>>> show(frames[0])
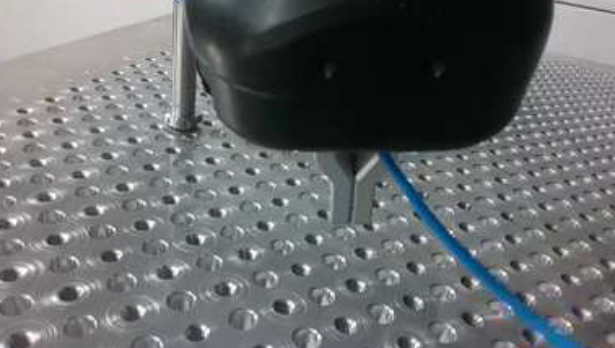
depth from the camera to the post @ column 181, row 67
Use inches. approximately 9.7 in
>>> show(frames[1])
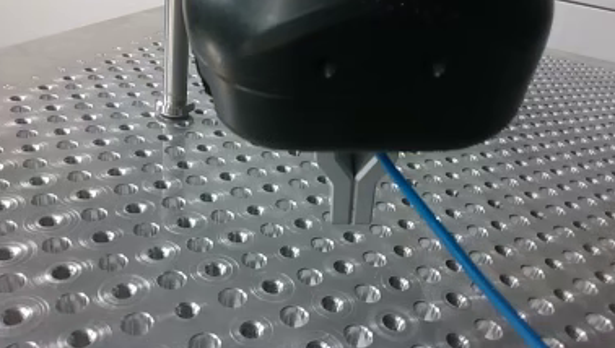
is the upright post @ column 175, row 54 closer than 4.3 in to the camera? no
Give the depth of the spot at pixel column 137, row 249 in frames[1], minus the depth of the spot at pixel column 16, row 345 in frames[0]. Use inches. 1.5 in
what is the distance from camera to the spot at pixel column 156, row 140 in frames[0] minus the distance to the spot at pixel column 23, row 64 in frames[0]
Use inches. approximately -2.5 in
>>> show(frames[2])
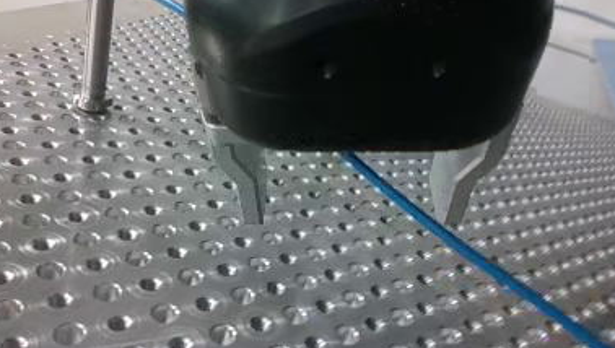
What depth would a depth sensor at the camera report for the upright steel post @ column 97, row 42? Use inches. approximately 9.9 in
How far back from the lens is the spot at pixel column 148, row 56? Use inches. approximately 14.6 in
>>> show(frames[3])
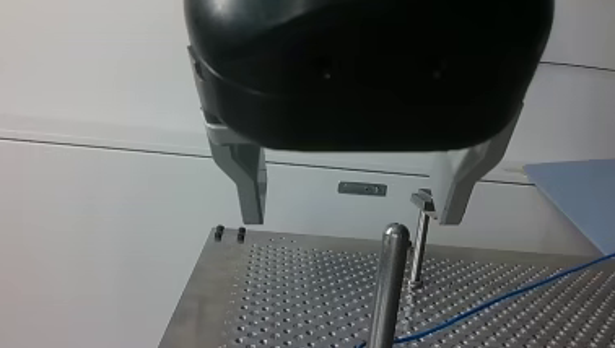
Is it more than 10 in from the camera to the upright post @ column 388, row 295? no
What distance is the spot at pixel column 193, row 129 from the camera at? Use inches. approximately 45.3 in
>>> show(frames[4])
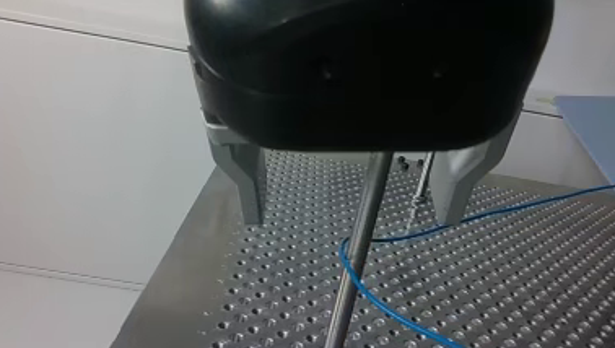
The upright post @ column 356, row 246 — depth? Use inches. approximately 10.5 in
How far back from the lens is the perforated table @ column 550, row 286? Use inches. approximately 18.0 in
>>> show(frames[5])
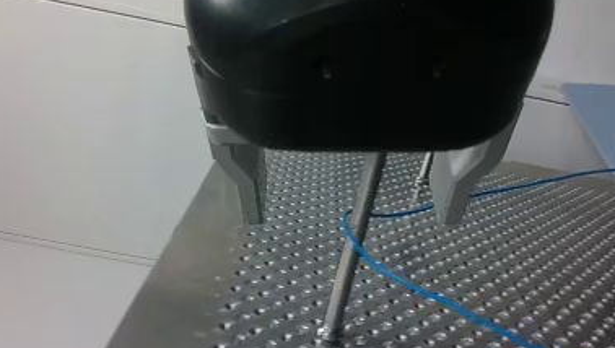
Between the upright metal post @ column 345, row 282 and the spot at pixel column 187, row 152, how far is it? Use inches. approximately 40.3 in
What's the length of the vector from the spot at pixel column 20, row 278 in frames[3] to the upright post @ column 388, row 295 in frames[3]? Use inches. approximately 46.9 in
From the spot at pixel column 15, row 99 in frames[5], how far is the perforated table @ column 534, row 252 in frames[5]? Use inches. approximately 48.8 in
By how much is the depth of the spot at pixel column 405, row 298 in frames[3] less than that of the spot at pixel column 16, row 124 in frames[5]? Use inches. 29.4 in
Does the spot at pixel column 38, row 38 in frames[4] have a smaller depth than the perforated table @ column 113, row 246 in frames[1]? no
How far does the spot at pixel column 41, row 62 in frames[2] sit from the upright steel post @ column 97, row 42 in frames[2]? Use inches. approximately 3.1 in
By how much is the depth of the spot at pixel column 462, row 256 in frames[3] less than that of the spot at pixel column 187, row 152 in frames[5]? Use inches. 22.8 in
